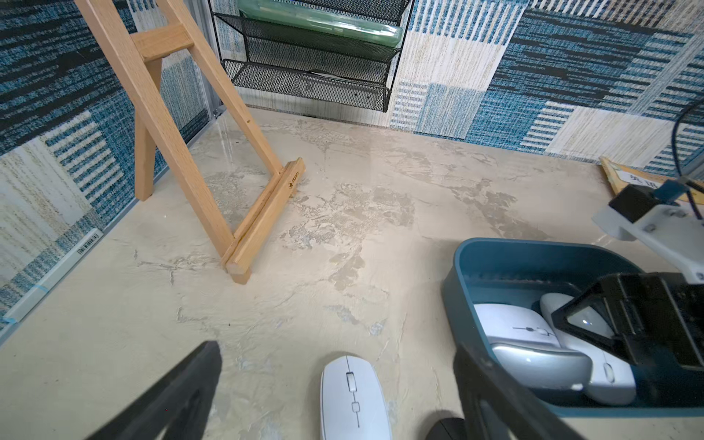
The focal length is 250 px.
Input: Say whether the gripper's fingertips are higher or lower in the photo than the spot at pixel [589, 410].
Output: higher
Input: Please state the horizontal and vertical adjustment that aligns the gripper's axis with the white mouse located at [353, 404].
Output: 10 mm right and 136 mm down
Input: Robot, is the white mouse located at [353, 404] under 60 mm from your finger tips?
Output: no
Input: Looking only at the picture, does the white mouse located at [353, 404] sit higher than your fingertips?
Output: no
